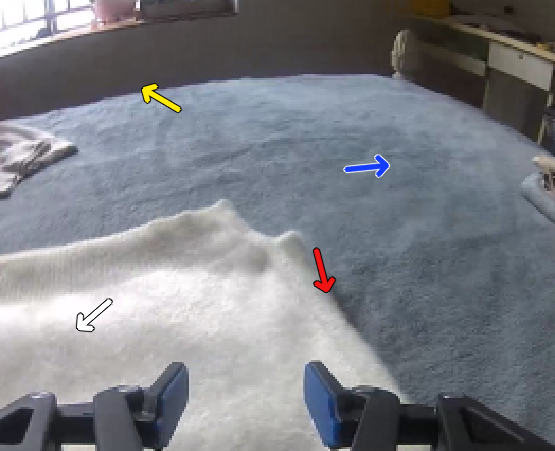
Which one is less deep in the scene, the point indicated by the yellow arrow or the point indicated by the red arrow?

the point indicated by the red arrow

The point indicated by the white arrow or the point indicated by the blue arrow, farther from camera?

the point indicated by the blue arrow

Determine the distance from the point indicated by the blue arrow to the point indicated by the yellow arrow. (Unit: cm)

124.8cm

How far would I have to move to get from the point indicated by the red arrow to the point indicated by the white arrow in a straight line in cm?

16.1cm

